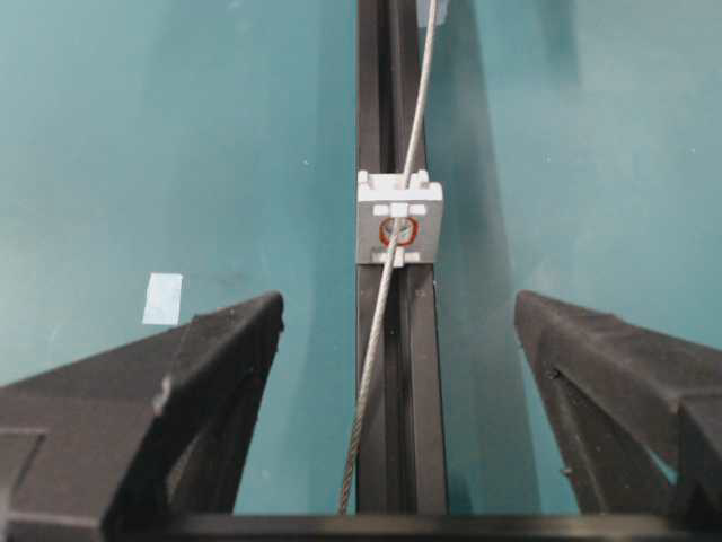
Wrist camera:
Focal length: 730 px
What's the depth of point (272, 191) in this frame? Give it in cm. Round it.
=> About 24 cm from the camera.
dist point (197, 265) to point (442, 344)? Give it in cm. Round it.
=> About 8 cm, straight-line.
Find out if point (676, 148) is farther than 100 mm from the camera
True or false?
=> true
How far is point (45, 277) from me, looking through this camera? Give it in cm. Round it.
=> It's roughly 23 cm from the lens.
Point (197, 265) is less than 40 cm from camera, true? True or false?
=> true
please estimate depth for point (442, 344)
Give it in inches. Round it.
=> Point (442, 344) sits about 8 in away.
